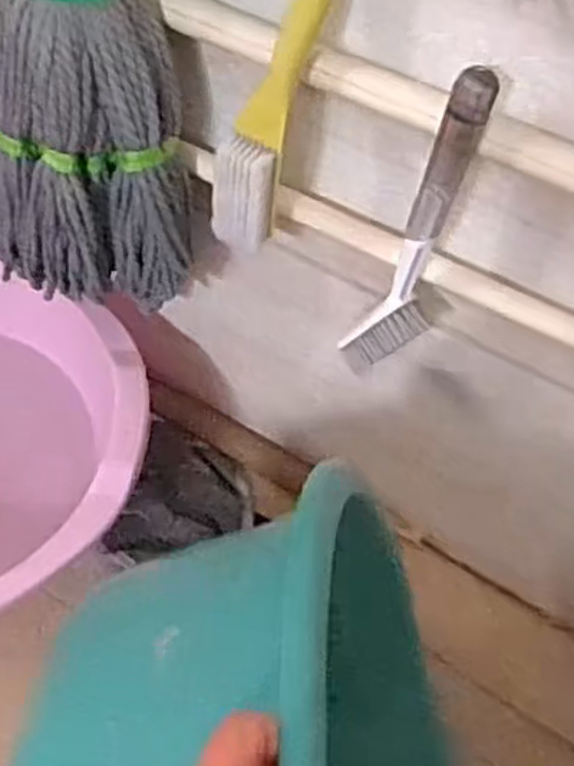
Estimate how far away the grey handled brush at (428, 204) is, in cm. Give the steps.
Edges: (492, 69), (357, 372)
True size across the line of sight ≈ 20.8 cm
Size in pixels = sqrt((492 - 357)^2 + (372 - 69)^2) = 332 px
Focal length ≈ 870 px
Depth = focal length * true size / size in pixels = 870 * 20.8 / 332 = 54.5 cm
